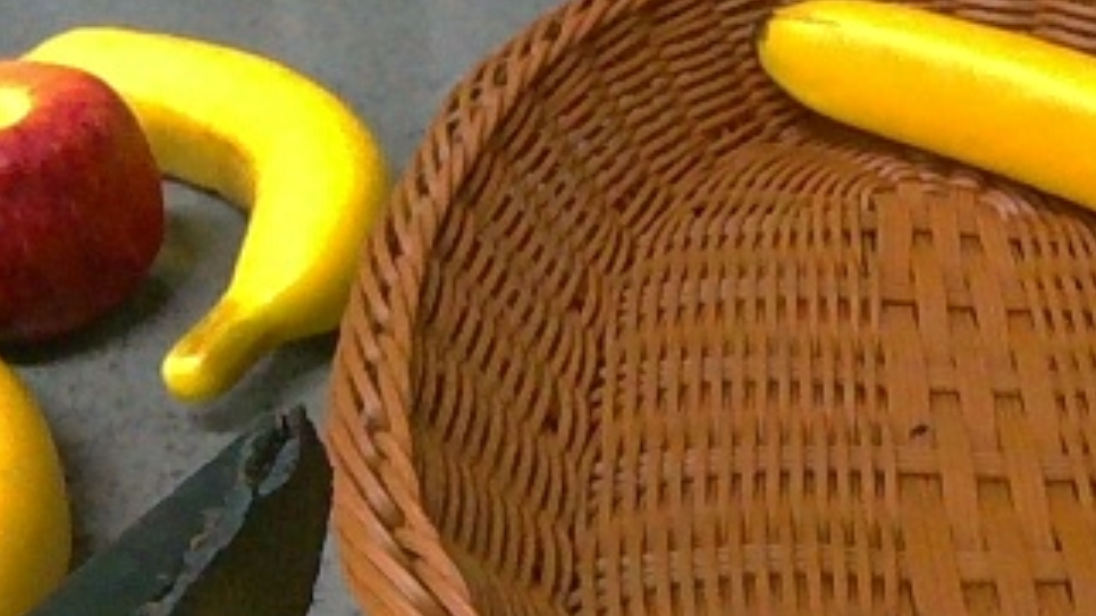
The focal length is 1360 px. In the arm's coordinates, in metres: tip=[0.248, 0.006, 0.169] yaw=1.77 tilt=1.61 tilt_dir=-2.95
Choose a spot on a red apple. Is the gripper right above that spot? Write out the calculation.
Red apple: at (8, 168)
Where the gripper would land: below the image
Offset right in the image ≈ -0.187 m
Offset up in the image ≈ 0.213 m
Image right, in the arm's axes = (cos(yaw), sin(yaw)) = (cos(1.77), sin(1.77)) = (-0.198, 0.980)
Image up, in the arm's axes = (-sin(yaw), cos(yaw)) = (-0.980, -0.198)
Move = offset right * image right + offset up * image up = -0.187 * (-0.198, 0.980) + 0.213 * (-0.980, -0.198) = (-0.172, -0.225) m
Target = tip + move = (0.248, 0.006) + (-0.172, -0.225) = (0.076, -0.219) m
Distance to move = sqrt((-0.172)^2 + (-0.225)^2) = 0.283 m
Lined up (within 0.02 m)? 0.283 >= 0.02, so no
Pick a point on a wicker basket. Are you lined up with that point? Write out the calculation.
Wicker basket: at (757, 430)
Where the gripper would land: below the image
Offset right in the image ≈ -0.003 m
Offset up in the image ≈ 0.170 m
Image right, in the arm's axes = (cos(yaw), sin(yaw)) = (cos(1.77), sin(1.77)) = (-0.198, 0.980)
Image up, in the arm's axes = (-sin(yaw), cos(yaw)) = (-0.980, -0.198)
Move = offset right * image right + offset up * image up = -0.003 * (-0.198, 0.980) + 0.170 * (-0.980, -0.198) = (-0.166, -0.037) m
Target = tip + move = (0.248, 0.006) + (-0.166, -0.037) = (0.082, -0.031) m
Distance to move = sqrt((-0.166)^2 + (-0.037)^2) = 0.170 m
Lined up (within 0.02 m)? 0.170 >= 0.02, so no
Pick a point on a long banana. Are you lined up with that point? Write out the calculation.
Long banana: at (250, 131)
Where the gripper would land: below the image
Offset right in the image ≈ -0.145 m
Offset up in the image ≈ 0.265 m
Image right, in the arm's axes = (cos(yaw), sin(yaw)) = (cos(1.77), sin(1.77)) = (-0.198, 0.980)
Image up, in the arm's axes = (-sin(yaw), cos(yaw)) = (-0.980, -0.198)
Move = offset right * image right + offset up * image up = -0.145 * (-0.198, 0.980) + 0.265 * (-0.980, -0.198) = (-0.231, -0.195) m
Target = tip + move = (0.248, 0.006) + (-0.231, -0.195) = (0.017, -0.189) m
Distance to move = sqrt((-0.231)^2 + (-0.195)^2) = 0.302 m
Lined up (within 0.02 m)? 0.302 >= 0.02, so no
